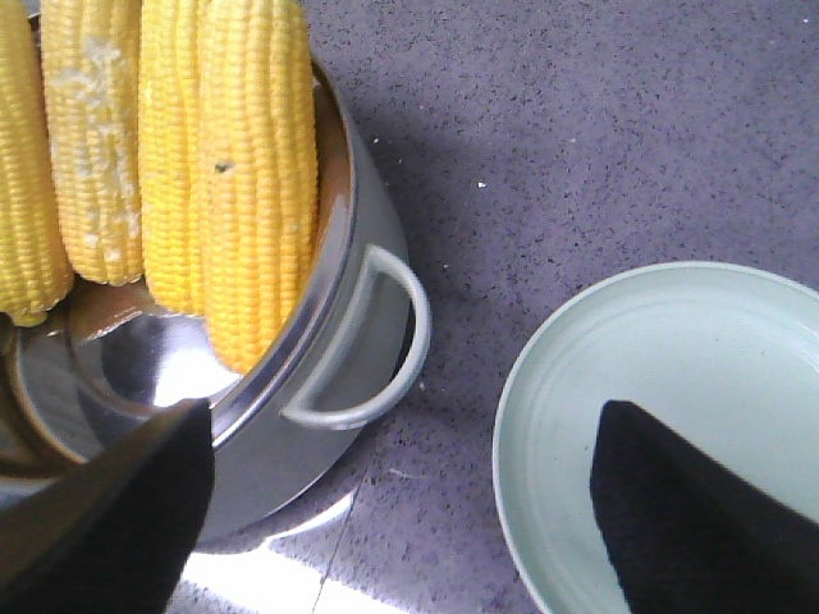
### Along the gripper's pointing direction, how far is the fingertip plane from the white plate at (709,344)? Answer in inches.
7.4

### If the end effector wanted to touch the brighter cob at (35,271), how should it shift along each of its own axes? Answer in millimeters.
left by 179, then down by 33, then forward by 191

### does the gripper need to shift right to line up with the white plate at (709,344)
Yes

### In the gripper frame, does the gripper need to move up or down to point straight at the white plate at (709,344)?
down

